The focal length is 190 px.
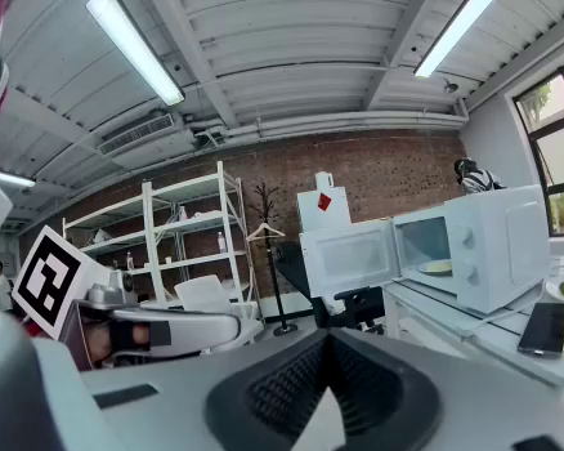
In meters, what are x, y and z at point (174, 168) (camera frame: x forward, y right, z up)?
(2.643, -1.530, 0.794)

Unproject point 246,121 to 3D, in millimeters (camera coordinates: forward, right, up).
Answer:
(2562, -524, 1412)

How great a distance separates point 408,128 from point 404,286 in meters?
2.813

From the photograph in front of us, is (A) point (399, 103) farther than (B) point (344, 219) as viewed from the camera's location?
Yes

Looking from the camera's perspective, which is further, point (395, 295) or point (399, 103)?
point (399, 103)

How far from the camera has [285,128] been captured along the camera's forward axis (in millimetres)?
2258

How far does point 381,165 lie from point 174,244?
290.6 cm

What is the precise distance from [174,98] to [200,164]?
1155mm

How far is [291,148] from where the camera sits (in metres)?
2.480

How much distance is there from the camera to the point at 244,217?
2.402 meters

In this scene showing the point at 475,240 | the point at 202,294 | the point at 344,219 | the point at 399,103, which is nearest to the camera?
the point at 475,240

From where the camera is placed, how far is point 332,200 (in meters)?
1.801

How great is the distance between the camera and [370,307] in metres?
1.042

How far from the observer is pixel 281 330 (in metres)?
1.941

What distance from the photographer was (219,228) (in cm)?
246.1

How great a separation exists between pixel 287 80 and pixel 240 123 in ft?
3.063

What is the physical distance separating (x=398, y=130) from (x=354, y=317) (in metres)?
2.653

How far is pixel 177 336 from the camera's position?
127 mm

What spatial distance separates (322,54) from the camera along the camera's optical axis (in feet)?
5.056

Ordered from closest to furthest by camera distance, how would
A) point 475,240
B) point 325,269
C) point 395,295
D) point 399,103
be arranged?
point 475,240
point 395,295
point 325,269
point 399,103

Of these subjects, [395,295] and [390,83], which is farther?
[390,83]

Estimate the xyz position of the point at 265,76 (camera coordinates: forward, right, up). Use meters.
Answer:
(1.813, -0.232, 1.556)

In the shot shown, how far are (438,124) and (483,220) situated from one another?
302.8cm
